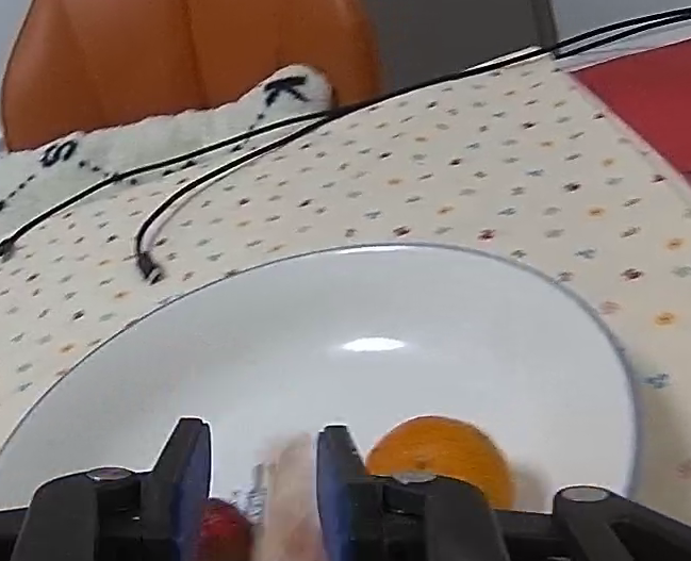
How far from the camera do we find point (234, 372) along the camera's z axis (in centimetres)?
29.8

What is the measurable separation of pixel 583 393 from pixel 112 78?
805 mm

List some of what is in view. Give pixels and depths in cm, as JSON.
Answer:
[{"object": "plate", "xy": [450, 292], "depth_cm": 28.0}, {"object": "small red fruit", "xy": [226, 540], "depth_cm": 22.5}]

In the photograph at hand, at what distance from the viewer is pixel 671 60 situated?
480 millimetres

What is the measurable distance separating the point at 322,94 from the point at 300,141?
0.243 metres

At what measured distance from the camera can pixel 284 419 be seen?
282mm

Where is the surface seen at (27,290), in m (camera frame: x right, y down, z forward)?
(-0.191, 0.007, 0.453)

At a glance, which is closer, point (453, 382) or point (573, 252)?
point (453, 382)

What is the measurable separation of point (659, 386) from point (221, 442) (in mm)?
154

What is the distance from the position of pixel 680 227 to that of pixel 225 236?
24.2 centimetres

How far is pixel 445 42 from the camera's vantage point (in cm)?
173.7

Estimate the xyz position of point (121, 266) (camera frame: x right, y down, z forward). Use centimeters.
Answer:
(-12.7, -0.8, 44.3)

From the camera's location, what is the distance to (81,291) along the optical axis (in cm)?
43.2

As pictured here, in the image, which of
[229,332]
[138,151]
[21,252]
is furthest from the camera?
[138,151]

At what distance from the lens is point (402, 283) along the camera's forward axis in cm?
29.1

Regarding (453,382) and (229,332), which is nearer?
(453,382)

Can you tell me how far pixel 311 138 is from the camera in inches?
21.03

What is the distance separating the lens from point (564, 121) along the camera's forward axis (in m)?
0.441
